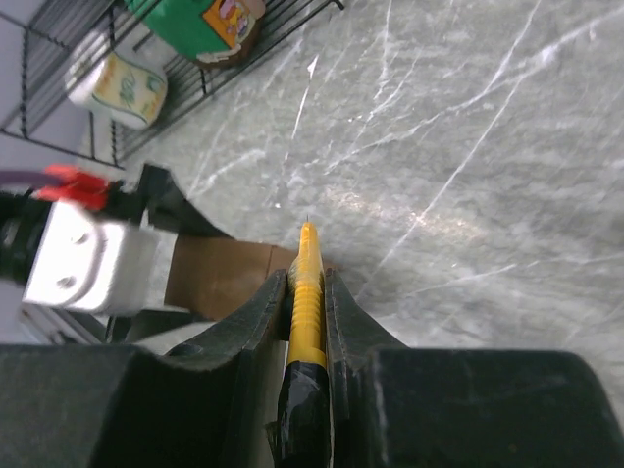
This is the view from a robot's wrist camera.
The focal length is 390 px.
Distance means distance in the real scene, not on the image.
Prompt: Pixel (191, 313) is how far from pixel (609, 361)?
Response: roughly 29.4 cm

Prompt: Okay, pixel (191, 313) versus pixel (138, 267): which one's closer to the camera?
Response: The nearer one is pixel (138, 267).

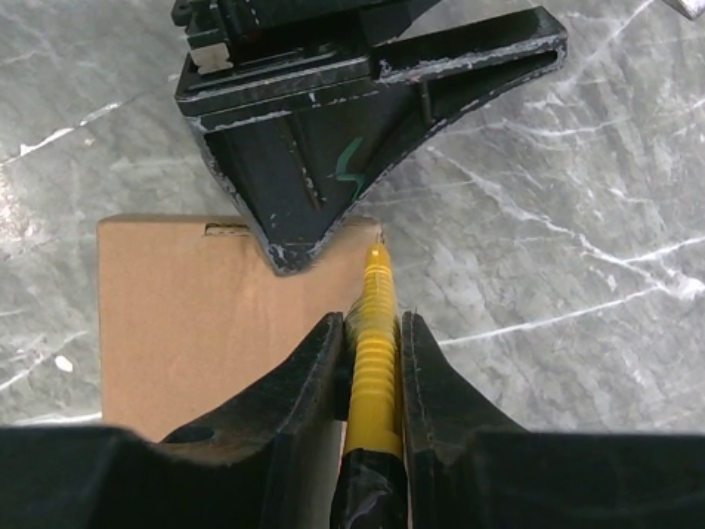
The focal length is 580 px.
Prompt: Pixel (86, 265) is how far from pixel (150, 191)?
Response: roughly 4.2 cm

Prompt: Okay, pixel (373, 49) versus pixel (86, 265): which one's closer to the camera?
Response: The nearer one is pixel (373, 49).

